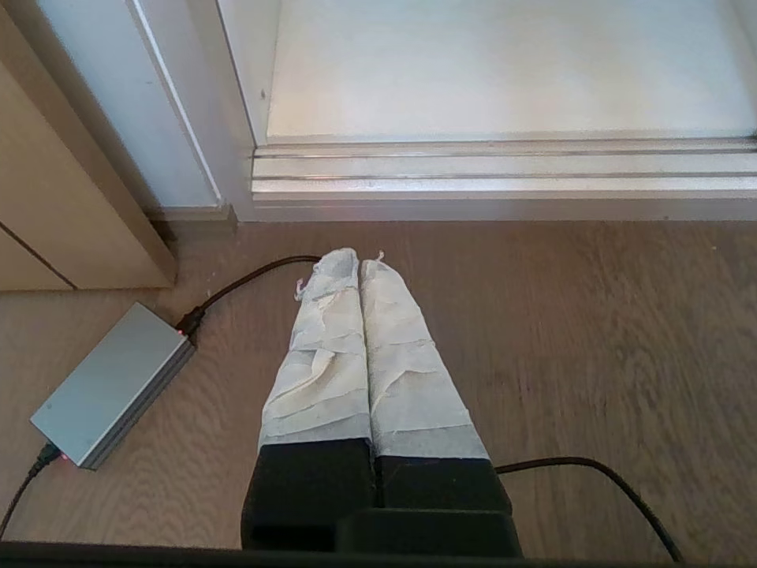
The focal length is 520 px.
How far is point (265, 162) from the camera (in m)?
0.803
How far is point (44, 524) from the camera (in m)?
0.659
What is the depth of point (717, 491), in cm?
62.5
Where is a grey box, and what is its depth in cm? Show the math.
Position in the image: (124, 373)
Endpoints: (59, 447), (169, 325)
Size in the image = √((169 - 59)² + (447 - 325)²) = 164 px
True size ≈ 20.4 cm
Depth = focal length · true size / size in the image = 520 · 20.4 / 164 = 64.7 cm
